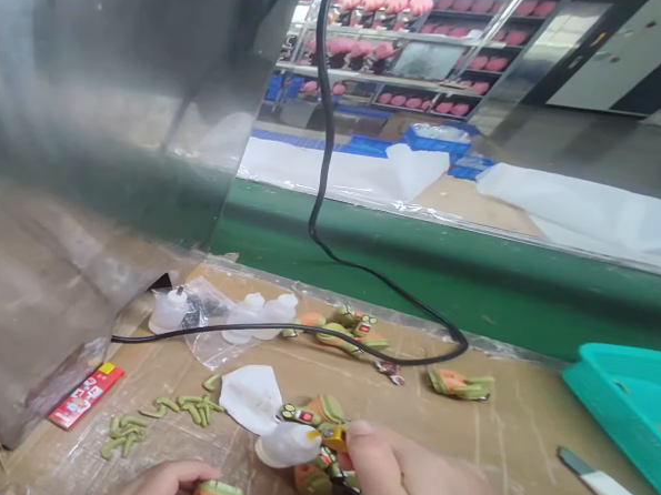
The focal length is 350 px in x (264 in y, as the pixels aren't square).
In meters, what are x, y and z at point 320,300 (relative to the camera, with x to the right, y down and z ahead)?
(-0.011, 0.097, 0.530)

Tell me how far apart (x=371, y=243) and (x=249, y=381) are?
46.2cm

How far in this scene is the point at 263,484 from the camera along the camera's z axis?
0.282m

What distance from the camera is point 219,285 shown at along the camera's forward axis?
1.565 feet

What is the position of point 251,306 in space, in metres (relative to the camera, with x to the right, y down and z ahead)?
(-0.074, 0.082, 0.372)

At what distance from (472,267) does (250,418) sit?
562 mm

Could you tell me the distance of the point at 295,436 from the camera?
261mm

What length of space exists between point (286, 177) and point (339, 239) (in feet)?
1.064

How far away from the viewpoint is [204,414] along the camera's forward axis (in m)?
0.302

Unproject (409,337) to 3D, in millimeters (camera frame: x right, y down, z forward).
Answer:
(93, 154, 531)

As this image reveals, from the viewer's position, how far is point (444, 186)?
1.199 m

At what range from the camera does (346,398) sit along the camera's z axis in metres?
0.401

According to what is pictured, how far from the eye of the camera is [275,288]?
0.517 meters

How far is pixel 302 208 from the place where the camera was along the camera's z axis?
0.817 m

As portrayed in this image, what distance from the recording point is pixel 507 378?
0.538m
